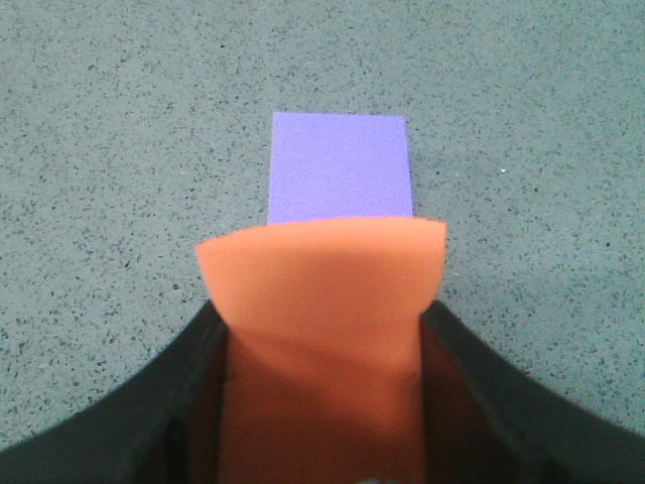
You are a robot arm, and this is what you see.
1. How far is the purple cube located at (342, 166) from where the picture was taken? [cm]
21.4
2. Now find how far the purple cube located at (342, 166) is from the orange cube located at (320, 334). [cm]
11.9
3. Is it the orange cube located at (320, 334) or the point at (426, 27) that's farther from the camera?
point at (426, 27)
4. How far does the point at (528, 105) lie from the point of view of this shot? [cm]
31.1
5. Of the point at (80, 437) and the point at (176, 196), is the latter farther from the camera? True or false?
true
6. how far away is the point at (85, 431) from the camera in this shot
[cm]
6.8
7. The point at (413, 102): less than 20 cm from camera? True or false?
false
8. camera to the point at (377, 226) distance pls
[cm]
10.8
